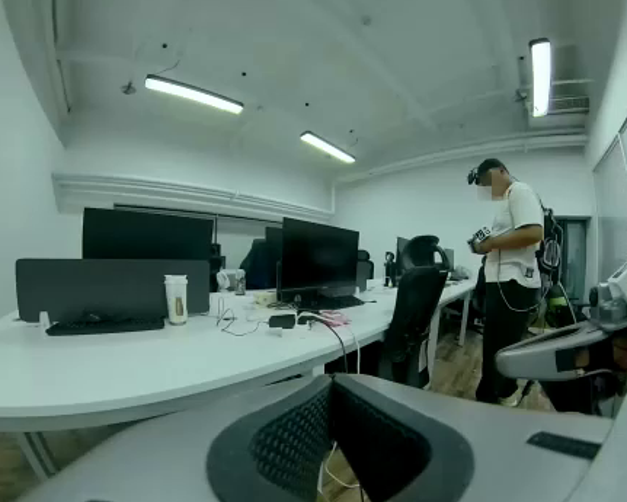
Looking at this photo, what's the depth of the point at (211, 175)?
A. 3.36 metres B. 1.04 metres C. 1.87 metres D. 6.03 metres
A
Quick check: how far is the point at (160, 153) from the point at (376, 153)?
A. 4.03 metres B. 1.91 metres C. 0.91 metres D. 8.48 metres
A
Let me know the depth of the point at (239, 176).
A. 7.79 metres B. 3.69 metres
B
